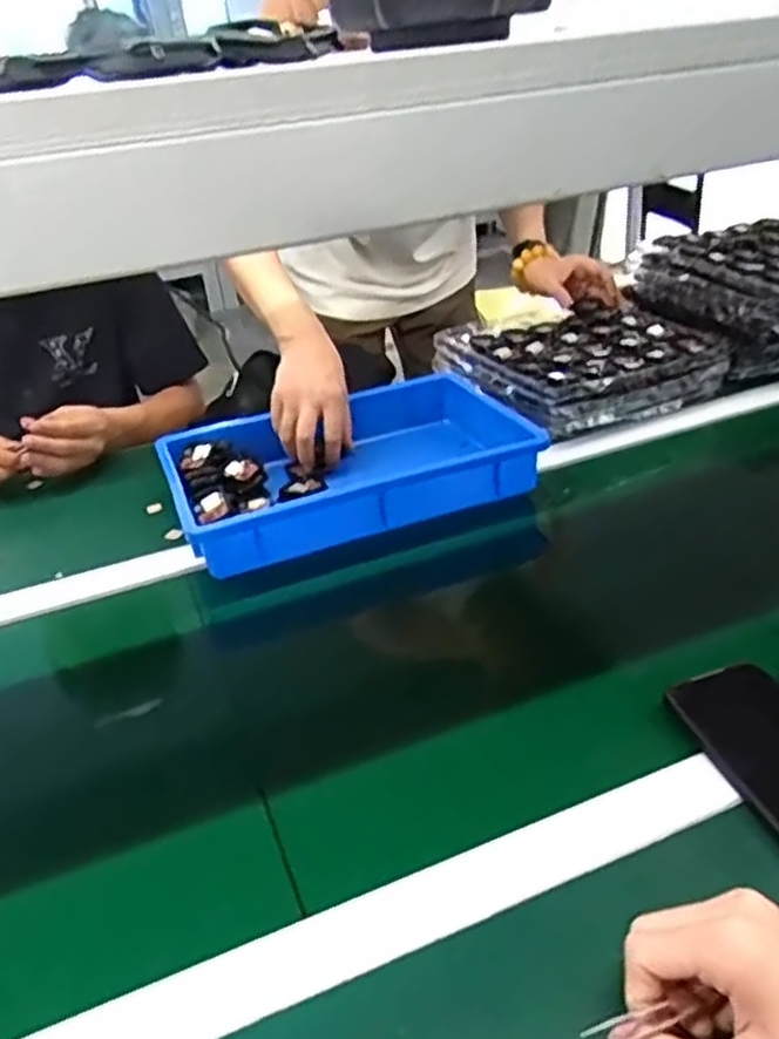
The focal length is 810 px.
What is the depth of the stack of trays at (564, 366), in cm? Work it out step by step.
Edges: (437, 370), (706, 333)
Physical span ~ 35.0 cm
Apparent span = sqrt((706 - 437)**2 + (370 - 333)**2) = 272 px
Distance from the camera = focal length * physical span / apparent span = 810 * 35.0 / 272 = 104.2 cm
